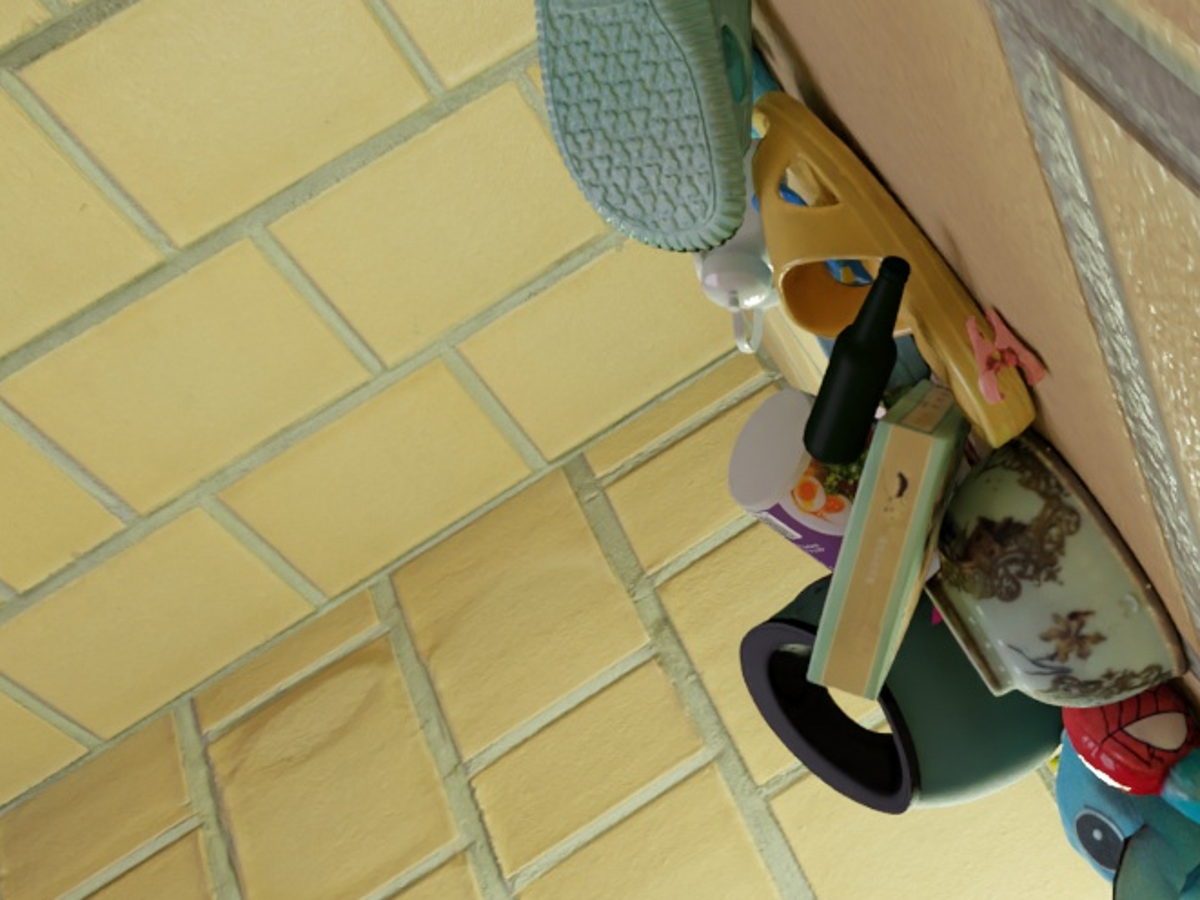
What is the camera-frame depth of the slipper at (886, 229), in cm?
89.5
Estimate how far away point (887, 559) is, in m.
0.91
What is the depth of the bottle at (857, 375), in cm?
82.3
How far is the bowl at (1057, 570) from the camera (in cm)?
90.3
